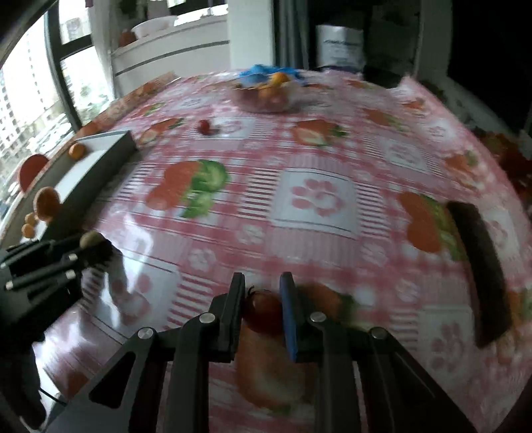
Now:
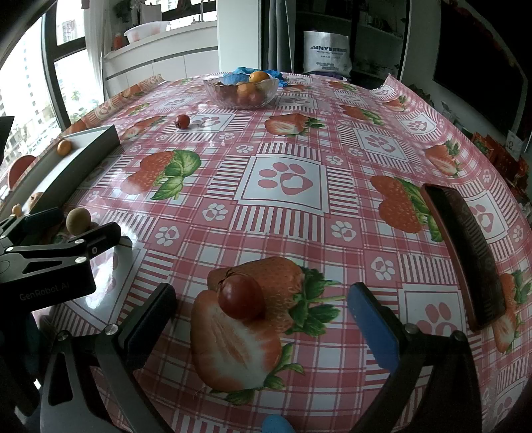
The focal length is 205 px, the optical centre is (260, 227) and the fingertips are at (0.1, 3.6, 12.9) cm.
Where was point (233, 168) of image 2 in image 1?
[264, 184]
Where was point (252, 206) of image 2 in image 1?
[287, 228]
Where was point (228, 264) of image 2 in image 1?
[270, 290]
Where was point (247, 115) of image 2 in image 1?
[269, 120]
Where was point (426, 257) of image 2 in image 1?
[445, 277]
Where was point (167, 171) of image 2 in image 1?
[194, 184]
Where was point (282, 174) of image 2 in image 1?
[314, 192]
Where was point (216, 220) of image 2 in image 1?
[252, 243]
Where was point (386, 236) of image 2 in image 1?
[411, 258]
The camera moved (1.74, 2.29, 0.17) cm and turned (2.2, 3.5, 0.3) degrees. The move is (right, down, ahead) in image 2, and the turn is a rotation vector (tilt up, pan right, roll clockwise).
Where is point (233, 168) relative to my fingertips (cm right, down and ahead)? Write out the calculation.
Same point in image 1: (264, 184)
Lens distortion: small
Corrected for the turn = (264, 184) rotated by (-2.2, -3.5, -0.3) degrees = (251, 192)
Disparity in y = 192 - 168 = 24 px
Pixels from centre = 192 - 227 = -35 px
Depth = (focal length * move down - pixels from centre * move ahead) / disparity = (205 * 2.29 - (-35) * 0.17) / 24 = (469.45 - (-5.95)) / 24 = 475.4 / 24 = 19.8 cm
Right of the camera ≈ -2.7 cm
Down from the camera ≈ -5.9 cm
Offset = (right, down, depth) - fingertips = (-2.7, -5.9, 19.8) - (0.1, 3.6, 12.9) = (-2.8, -9.5, 6.9) cm
Between the fingers? no
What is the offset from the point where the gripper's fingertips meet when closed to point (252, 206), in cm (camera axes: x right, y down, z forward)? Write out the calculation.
Same point in image 1: (287, 228)
Lens distortion: small
Corrected for the turn = (287, 228) rotated by (-2.2, -3.5, -0.3) degrees = (274, 236)
Disparity in y = 236 - 206 = 30 px
Pixels from centre = 236 - 227 = 9 px
Depth = (focal length * move down - pixels from centre * move ahead) / disparity = (205 * 2.29 - 9 * 0.17) / 30 = (469.45 - 1.53) / 30 = 467.92 / 30 = 15.6 cm
Right of the camera = (x - centre x) * depth / focal length = (252 - 260) * 15.6 / 205 = -0.6 cm
Down from the camera = (y - centre y) * depth / focal length = (206 - 227) * 15.6 / 205 = -1.6 cm
Offset = (right, down, depth) - fingertips = (-0.6, -1.6, 15.6) - (0.1, 3.6, 12.9) = (-0.7, -5.2, 2.7) cm
Between the fingers? no
